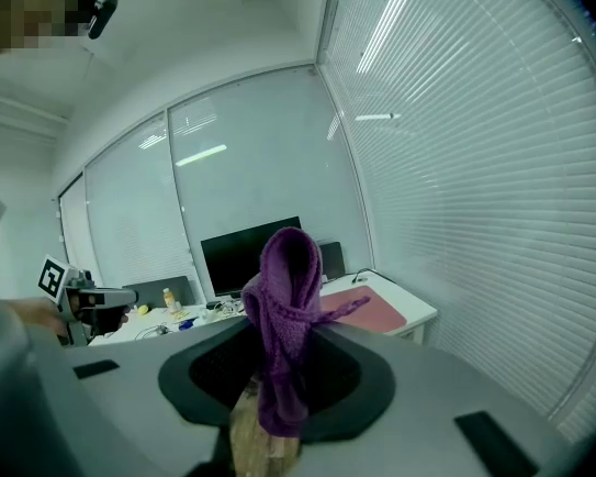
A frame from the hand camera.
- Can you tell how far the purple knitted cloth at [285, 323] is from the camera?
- 8 cm.
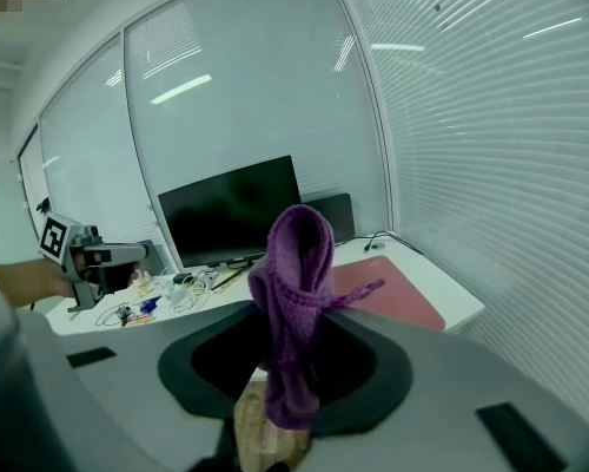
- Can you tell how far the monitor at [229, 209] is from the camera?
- 67 cm.
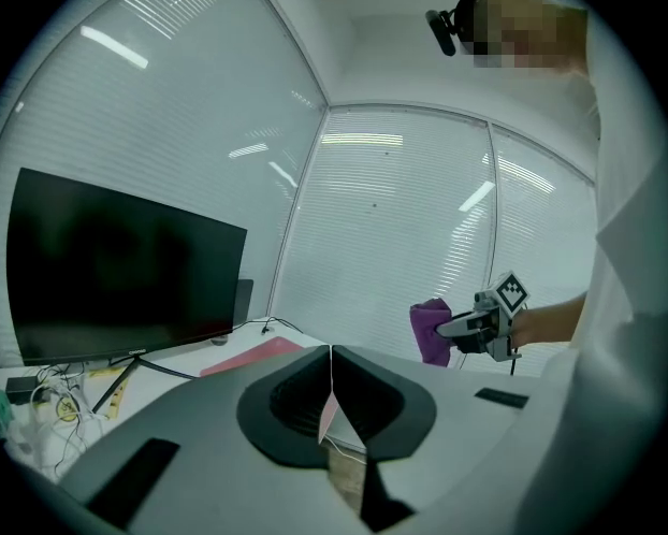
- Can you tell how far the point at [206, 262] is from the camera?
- 38 cm.
